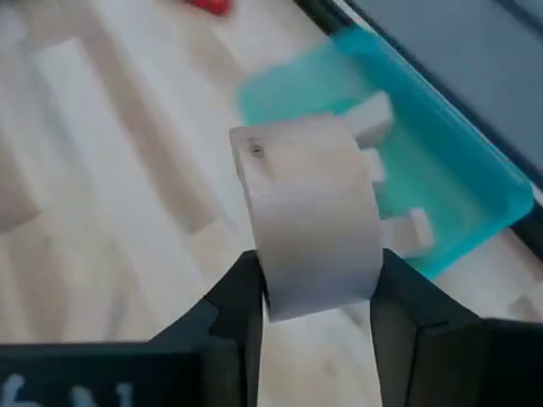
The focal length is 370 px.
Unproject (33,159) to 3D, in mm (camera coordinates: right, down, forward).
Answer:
(-220, -40, 334)

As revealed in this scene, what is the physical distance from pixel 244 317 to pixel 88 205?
0.287 m

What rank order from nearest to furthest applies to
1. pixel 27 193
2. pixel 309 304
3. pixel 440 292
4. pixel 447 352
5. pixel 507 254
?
pixel 447 352 < pixel 440 292 < pixel 309 304 < pixel 507 254 < pixel 27 193

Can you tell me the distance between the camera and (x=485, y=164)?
26.0 cm

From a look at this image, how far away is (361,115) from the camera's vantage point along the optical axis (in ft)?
1.014

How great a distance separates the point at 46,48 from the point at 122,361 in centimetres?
46.4

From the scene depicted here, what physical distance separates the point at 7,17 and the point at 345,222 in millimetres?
508

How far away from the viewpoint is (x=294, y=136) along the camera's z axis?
0.097 metres

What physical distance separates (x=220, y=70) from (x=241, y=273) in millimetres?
324

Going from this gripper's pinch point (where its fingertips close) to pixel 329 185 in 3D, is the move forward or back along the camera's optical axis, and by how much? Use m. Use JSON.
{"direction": "back", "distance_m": 0.020}

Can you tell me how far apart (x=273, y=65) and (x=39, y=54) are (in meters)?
0.254

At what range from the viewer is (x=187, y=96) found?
1.180 feet

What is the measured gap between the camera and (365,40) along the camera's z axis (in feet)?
0.980

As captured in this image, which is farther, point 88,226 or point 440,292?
point 88,226

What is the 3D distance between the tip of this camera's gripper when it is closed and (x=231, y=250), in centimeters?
18.9

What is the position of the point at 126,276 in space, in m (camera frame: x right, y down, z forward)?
(-0.114, 0.057, 0.286)

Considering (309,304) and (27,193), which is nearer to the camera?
(309,304)

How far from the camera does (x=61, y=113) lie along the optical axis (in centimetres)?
35.5

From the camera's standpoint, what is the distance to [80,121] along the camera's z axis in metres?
0.351

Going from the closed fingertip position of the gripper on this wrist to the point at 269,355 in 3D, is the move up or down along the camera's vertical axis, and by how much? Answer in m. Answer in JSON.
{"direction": "down", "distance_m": 0.089}

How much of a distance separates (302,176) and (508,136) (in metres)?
0.319

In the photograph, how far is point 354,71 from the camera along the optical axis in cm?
32.1

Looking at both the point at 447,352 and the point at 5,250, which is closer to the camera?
the point at 447,352

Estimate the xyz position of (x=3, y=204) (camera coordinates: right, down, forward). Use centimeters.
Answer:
(-23.5, 0.0, 31.6)

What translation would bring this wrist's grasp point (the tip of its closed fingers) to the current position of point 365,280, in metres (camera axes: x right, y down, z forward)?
(0.013, -0.001, -0.025)

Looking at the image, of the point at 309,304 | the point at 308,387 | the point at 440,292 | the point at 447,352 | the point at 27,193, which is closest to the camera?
the point at 447,352

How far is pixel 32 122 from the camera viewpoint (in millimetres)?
352
